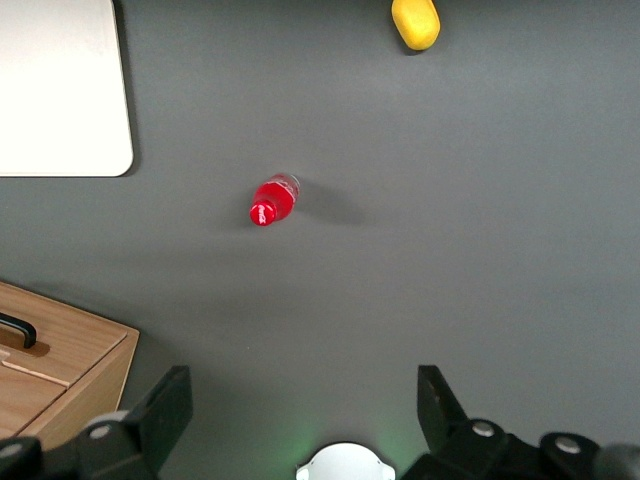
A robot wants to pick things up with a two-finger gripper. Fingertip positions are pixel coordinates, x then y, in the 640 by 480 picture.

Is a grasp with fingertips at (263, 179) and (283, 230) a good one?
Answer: Yes

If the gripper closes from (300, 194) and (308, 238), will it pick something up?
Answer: No

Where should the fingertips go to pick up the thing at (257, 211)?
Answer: [[251, 190], [288, 218]]

